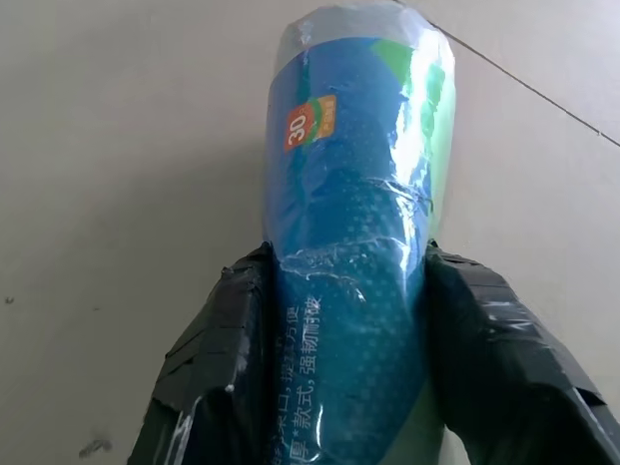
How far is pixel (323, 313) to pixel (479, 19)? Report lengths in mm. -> 181 mm
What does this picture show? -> A black two-fingered gripper is holding a shiny blue and green plastic-wrapped roll with Chinese text on it, above a pale, smooth surface.
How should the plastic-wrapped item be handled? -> Grip it gently but firmly around its sides so the thin plastic wrapping doesn't slip or tear.
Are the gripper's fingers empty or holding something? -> Holding something
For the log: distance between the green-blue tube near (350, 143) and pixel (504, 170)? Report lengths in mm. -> 98 mm
